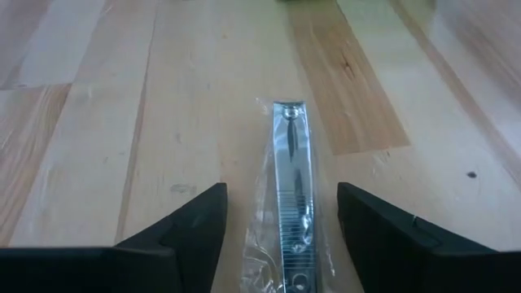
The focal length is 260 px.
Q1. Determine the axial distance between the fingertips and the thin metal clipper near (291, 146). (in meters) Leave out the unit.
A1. 0.008

